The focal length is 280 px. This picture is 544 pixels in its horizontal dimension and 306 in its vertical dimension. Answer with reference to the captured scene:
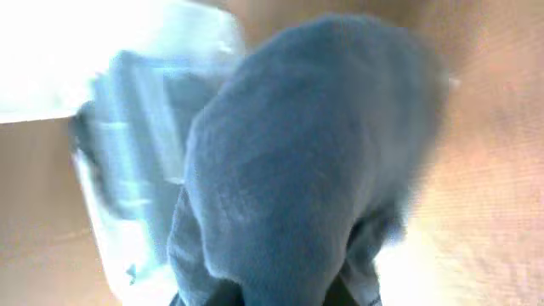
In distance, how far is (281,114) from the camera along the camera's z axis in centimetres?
9.0

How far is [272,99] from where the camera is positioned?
9.3 cm

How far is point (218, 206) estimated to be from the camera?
0.081 meters

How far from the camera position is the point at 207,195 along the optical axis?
8.4cm

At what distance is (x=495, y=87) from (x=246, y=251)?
0.139 m

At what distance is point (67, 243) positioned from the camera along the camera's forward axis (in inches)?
35.13

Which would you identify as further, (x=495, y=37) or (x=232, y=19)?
(x=232, y=19)

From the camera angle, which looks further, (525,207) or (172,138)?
(172,138)

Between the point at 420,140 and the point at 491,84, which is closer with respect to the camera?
the point at 491,84

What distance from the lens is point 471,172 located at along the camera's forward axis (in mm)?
142

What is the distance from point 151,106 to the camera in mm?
272

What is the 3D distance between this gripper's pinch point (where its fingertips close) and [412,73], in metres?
0.115

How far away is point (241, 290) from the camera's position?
62 mm

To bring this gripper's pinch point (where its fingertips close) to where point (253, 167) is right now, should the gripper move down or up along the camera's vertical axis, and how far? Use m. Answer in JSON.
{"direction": "up", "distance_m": 0.030}

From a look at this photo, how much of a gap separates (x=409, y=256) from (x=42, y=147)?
3.559 ft

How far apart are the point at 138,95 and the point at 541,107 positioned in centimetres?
29.0

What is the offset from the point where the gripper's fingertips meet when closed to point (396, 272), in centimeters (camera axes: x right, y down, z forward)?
(8.6, 4.7, 9.1)

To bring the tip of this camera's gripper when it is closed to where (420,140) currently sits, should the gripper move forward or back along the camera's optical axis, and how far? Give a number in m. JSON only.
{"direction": "forward", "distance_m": 0.058}

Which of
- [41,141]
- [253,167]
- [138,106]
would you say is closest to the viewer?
[253,167]

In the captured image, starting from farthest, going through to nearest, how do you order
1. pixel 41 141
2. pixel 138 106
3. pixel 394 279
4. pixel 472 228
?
pixel 41 141 > pixel 138 106 > pixel 394 279 > pixel 472 228

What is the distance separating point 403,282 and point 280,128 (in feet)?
0.526

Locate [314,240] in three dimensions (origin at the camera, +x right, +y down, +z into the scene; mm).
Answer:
(12, 23, 71)

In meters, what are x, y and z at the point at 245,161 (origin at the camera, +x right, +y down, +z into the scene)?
(-0.007, 0.003, 0.083)

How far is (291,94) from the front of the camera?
0.093 metres

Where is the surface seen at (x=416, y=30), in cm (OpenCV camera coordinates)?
(8.1, -6.7, 15.1)

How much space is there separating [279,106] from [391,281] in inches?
6.53
